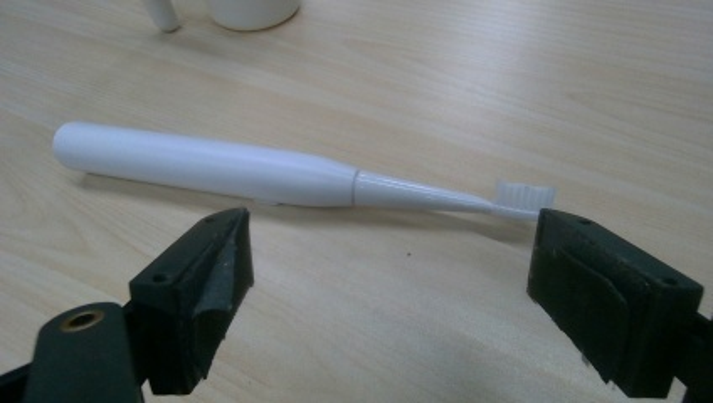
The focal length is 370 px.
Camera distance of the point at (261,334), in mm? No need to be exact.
The point at (261,334) sits about 141 mm away.

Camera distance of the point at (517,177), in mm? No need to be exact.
The point at (517,177) sits about 178 mm away.

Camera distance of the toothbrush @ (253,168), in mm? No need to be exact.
The toothbrush @ (253,168) sits about 166 mm away.

